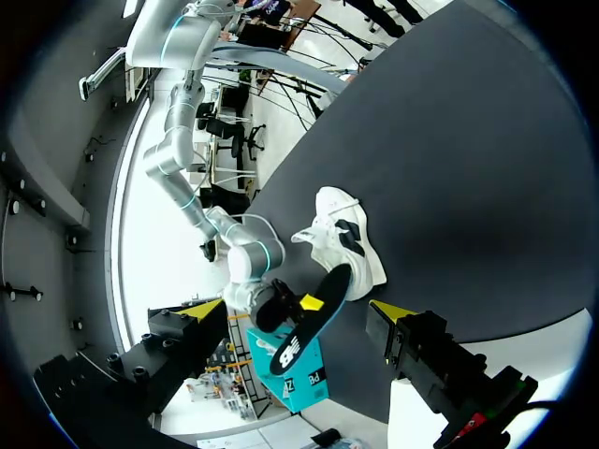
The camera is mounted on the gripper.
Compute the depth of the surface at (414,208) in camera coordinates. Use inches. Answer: I'd say 13.2 inches.
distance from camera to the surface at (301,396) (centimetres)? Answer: It's about 50.4 centimetres away.
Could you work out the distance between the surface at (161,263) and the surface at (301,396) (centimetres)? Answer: They're about 321.7 centimetres apart.
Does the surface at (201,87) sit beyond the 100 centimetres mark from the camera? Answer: No.
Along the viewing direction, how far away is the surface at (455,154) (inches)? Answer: Maybe 9.7 inches.
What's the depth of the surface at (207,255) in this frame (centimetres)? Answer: Its depth is about 283.4 centimetres.
